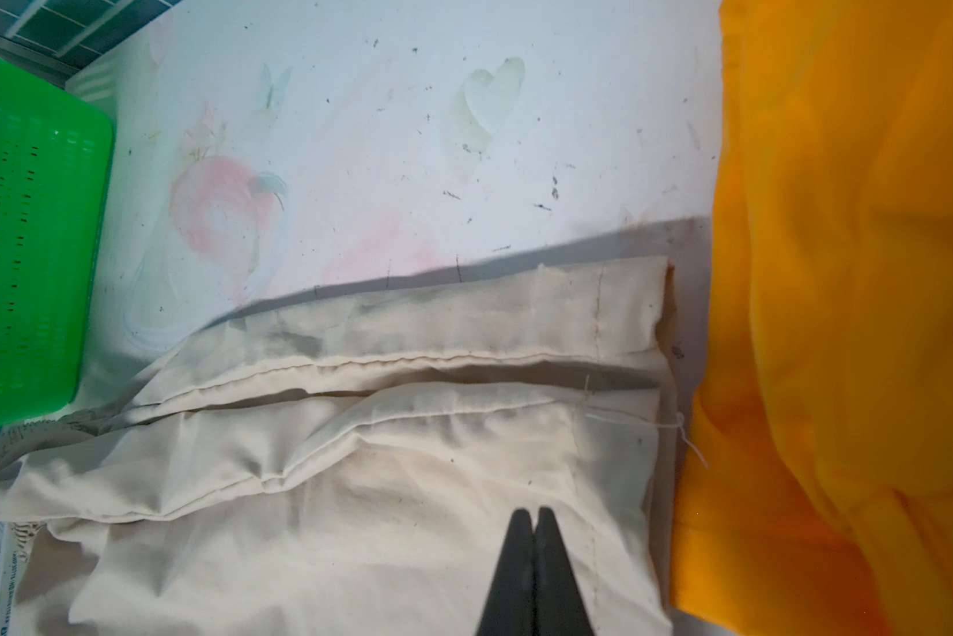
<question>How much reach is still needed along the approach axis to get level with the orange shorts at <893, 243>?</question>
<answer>Around 1.3 centimeters forward.</answer>
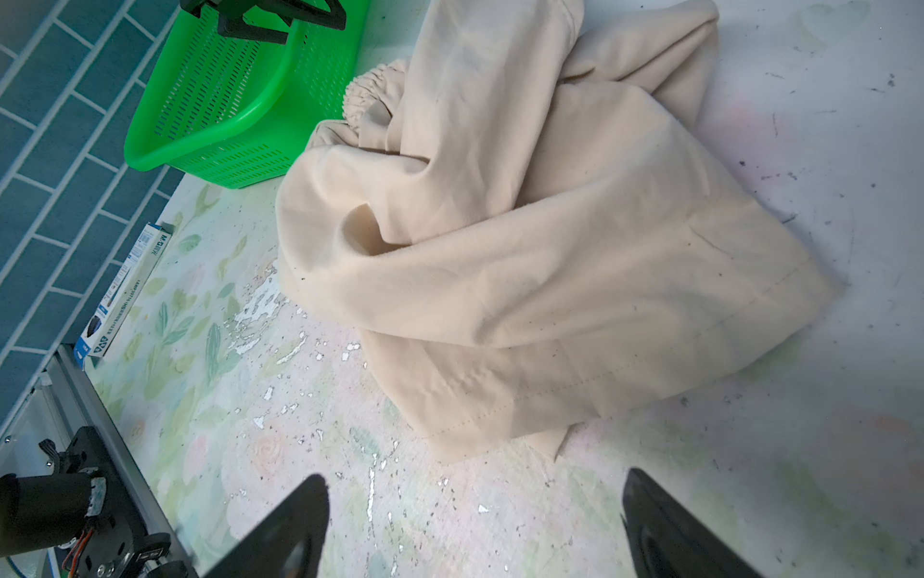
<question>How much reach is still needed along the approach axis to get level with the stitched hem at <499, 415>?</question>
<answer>Around 8.9 centimeters forward.</answer>
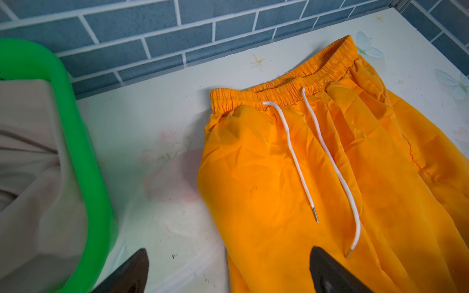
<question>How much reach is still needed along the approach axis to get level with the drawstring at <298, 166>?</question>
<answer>Around 15.5 centimeters forward.</answer>
